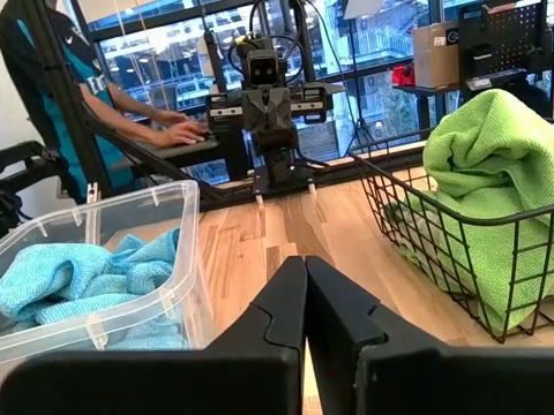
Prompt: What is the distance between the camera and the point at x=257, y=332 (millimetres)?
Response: 62 millimetres

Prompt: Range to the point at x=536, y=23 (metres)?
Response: 2.051 metres

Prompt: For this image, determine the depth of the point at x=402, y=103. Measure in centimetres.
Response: 350.2 centimetres

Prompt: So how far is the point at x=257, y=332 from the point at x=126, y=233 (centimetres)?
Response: 38.3 centimetres

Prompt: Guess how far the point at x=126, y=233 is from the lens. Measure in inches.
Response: 16.1 inches

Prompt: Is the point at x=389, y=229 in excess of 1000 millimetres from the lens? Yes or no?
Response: no

